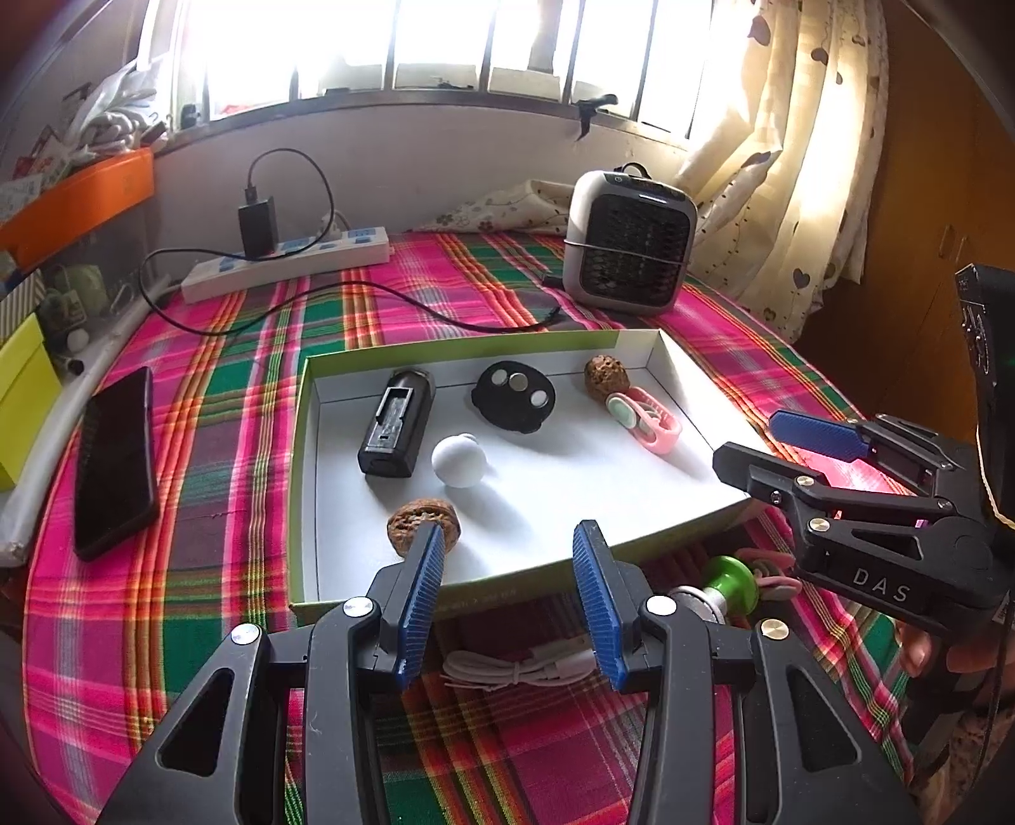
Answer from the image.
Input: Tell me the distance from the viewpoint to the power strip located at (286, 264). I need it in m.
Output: 0.348 meters
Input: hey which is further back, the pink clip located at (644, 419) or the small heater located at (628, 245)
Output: the small heater
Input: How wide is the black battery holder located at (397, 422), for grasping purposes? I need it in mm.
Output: 27 millimeters
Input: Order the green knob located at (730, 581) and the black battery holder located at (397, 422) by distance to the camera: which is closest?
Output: the green knob
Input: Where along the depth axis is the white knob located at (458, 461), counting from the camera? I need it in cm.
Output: 18.0 centimeters
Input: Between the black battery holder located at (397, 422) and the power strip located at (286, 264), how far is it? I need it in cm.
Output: 30.2 centimeters
